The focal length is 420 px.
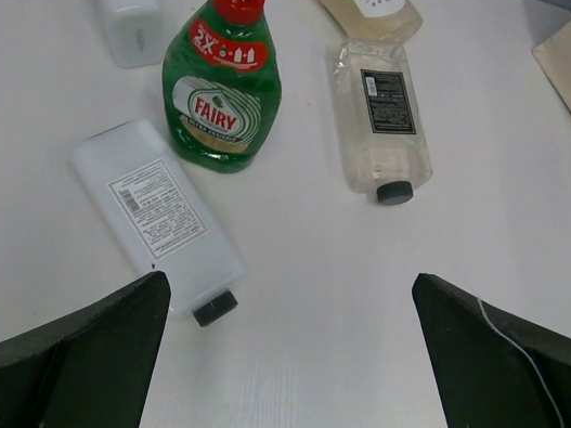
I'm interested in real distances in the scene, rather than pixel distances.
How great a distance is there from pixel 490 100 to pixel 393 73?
170mm

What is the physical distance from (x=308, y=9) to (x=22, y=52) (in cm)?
30.7

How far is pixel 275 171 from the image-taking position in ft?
1.41

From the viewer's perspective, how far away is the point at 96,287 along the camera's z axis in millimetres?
352

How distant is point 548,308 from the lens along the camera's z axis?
455 mm

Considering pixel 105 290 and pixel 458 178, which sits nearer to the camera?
pixel 105 290

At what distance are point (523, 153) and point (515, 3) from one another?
253 mm

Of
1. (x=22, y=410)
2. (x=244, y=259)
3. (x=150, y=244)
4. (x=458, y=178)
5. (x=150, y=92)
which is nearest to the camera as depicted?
(x=22, y=410)

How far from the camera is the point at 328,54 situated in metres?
0.50

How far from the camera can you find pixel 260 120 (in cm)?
33.6

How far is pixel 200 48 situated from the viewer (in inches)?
10.68

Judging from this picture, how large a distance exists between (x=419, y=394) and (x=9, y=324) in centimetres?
35.7

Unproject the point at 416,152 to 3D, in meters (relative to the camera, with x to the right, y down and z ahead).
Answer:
(0.133, -0.062, 0.427)

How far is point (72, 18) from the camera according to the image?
429mm

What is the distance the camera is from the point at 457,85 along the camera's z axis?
532 millimetres

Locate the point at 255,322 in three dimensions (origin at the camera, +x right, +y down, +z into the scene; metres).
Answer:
(-0.027, 0.097, 0.374)

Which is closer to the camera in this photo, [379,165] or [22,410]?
[22,410]

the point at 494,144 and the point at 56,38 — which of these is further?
the point at 494,144

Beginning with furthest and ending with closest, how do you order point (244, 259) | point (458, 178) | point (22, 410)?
point (458, 178) > point (244, 259) > point (22, 410)

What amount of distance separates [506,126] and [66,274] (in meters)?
0.52

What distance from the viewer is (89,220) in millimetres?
369

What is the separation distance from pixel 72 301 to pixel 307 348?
20.2cm

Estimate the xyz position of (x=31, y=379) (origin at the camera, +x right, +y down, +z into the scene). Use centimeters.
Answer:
(-4.5, 2.9, 7.4)
